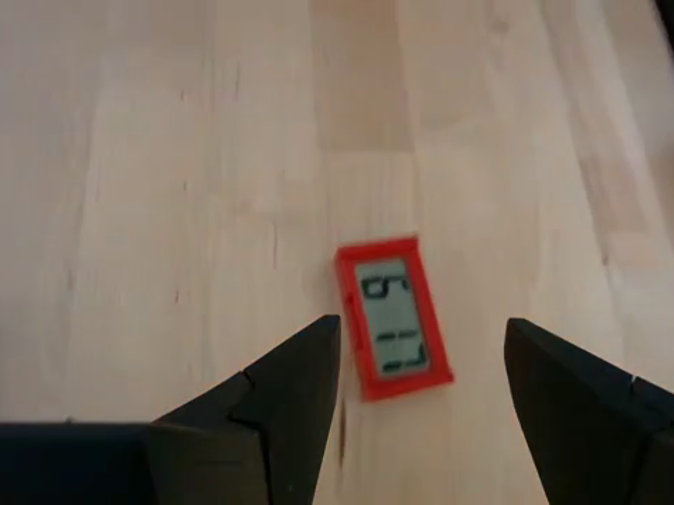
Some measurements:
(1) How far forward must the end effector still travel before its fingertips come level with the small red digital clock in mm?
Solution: around 66mm
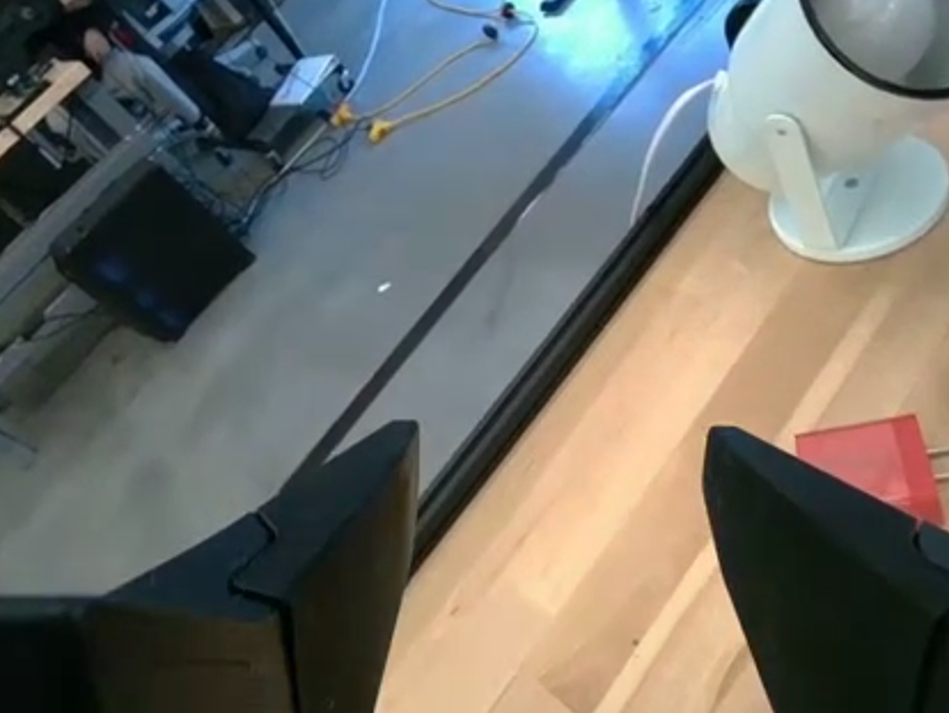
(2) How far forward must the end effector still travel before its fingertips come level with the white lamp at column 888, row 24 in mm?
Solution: around 281mm
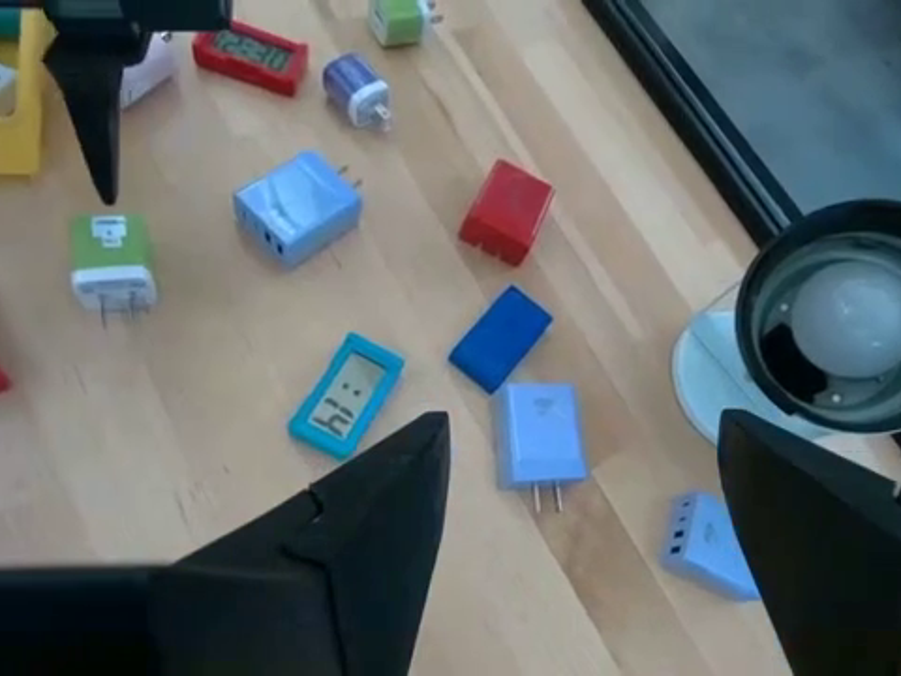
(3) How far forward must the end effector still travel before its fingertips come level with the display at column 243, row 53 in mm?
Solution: around 330mm
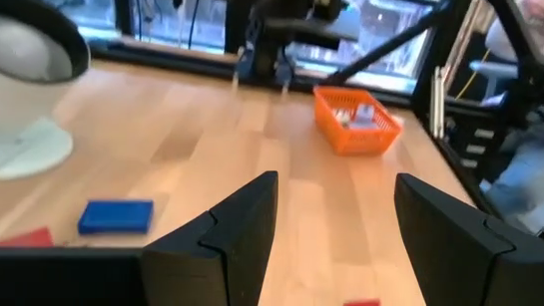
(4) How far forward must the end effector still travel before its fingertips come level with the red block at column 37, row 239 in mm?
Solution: around 126mm
